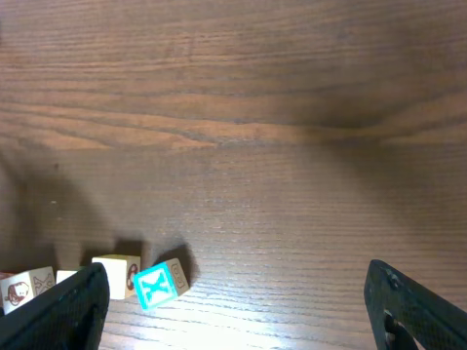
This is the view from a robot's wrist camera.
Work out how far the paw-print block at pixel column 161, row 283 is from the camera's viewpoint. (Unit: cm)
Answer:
That's 24.0 cm.
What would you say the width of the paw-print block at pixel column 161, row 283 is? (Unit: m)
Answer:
0.038 m
